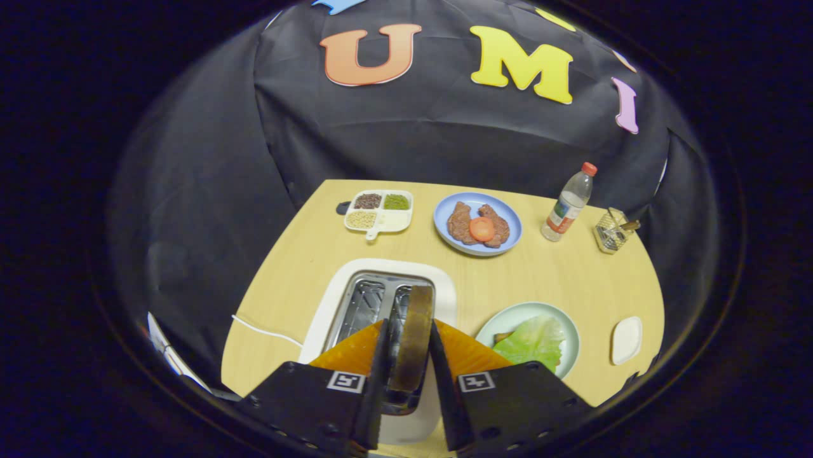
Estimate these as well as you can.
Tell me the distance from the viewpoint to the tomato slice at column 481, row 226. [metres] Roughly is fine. 0.43 meters
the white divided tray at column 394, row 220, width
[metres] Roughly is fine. 0.16 meters
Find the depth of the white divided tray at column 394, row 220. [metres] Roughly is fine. 0.46 meters
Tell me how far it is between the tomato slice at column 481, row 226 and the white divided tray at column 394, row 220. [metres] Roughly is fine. 0.19 meters
